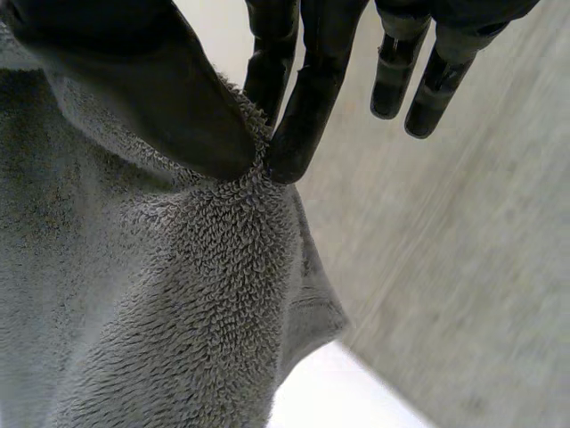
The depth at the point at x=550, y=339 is 49.6 cm.
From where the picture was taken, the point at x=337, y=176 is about 74.2 cm away.
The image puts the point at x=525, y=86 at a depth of 55.8 cm.
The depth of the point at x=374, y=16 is 73.9 cm.
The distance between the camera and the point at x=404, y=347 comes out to 61.2 cm.
